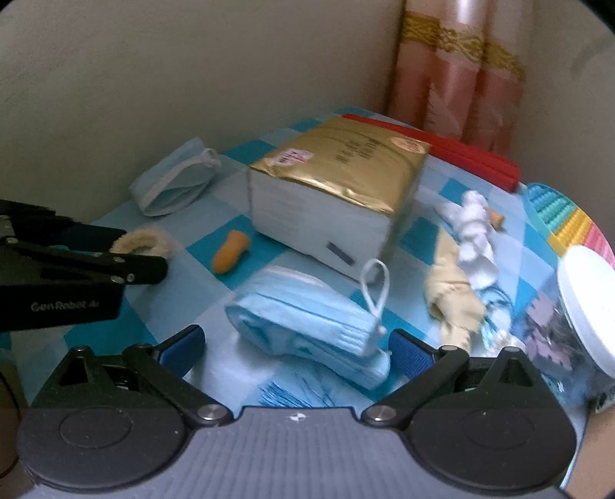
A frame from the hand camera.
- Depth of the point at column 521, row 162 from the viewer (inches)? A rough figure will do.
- ~30 in
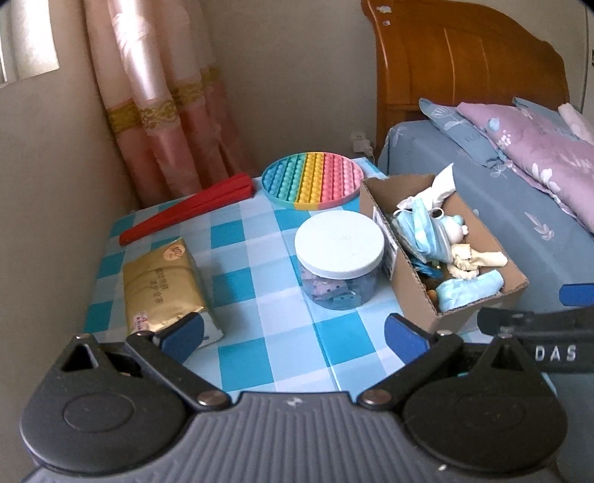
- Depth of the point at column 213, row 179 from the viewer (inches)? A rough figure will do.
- ~28 in
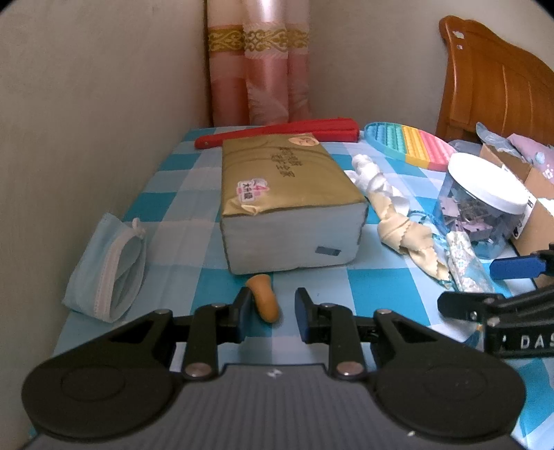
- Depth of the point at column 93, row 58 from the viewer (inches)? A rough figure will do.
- ~6 in
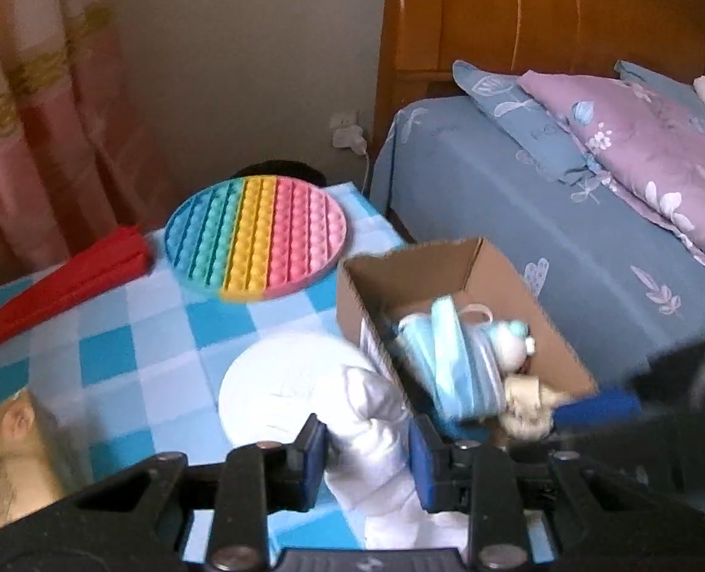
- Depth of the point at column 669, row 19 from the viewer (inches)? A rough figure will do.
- ~47 in
